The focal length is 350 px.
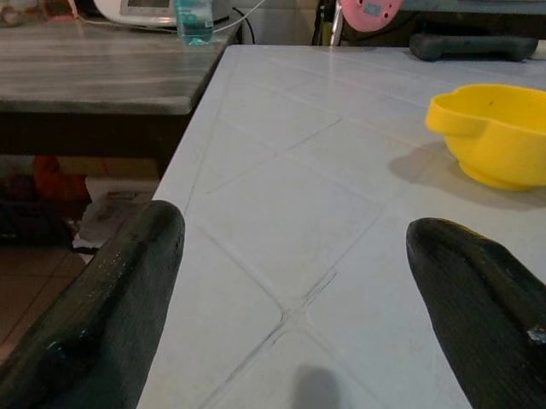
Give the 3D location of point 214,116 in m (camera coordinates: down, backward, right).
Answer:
(-0.094, -0.372, -0.065)

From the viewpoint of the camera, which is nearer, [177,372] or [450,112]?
[177,372]

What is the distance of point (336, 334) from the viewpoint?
16.2 centimetres

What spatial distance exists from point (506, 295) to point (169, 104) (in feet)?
1.346

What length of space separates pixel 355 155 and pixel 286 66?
30.6 cm

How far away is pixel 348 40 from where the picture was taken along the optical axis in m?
0.690

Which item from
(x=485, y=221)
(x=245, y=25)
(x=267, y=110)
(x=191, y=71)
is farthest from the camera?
(x=245, y=25)

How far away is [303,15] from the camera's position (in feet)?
2.959

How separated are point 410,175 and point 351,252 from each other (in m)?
0.110

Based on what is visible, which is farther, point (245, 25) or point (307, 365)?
point (245, 25)

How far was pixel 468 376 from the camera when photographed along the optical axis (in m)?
0.074

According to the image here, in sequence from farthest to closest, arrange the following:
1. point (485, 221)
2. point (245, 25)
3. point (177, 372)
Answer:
point (245, 25) > point (485, 221) > point (177, 372)

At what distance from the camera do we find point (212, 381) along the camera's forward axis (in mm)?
142

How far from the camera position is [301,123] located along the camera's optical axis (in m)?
0.362

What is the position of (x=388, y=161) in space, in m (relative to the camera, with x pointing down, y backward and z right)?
(-0.037, -0.298, 0.097)

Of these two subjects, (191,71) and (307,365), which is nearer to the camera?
(307,365)

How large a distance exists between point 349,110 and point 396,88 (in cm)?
12.0

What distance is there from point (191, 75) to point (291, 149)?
26.5 centimetres

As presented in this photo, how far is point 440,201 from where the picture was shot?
25.0 centimetres

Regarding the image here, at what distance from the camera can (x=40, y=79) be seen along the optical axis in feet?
1.537

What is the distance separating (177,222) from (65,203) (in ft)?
3.492

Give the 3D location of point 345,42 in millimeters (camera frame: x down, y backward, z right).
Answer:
(-323, -690, 141)

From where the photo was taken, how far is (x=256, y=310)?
172mm
